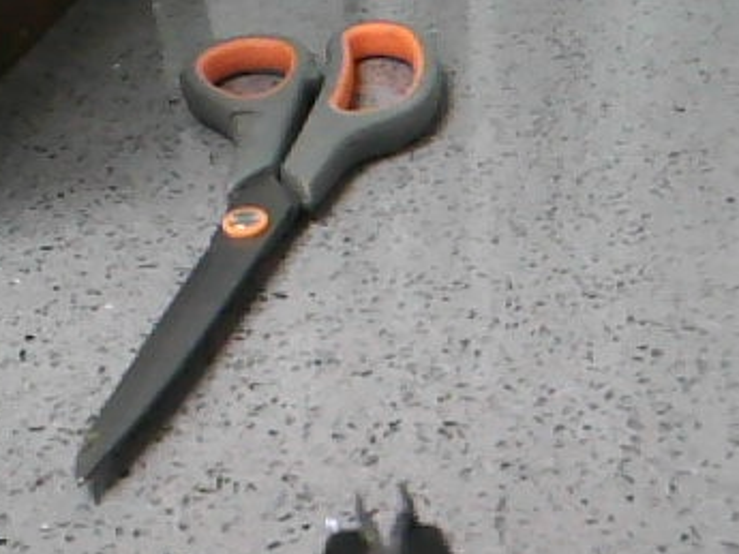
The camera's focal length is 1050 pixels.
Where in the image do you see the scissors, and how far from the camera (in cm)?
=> [268, 206], 26.7 cm
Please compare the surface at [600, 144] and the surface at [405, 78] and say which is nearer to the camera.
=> the surface at [600, 144]
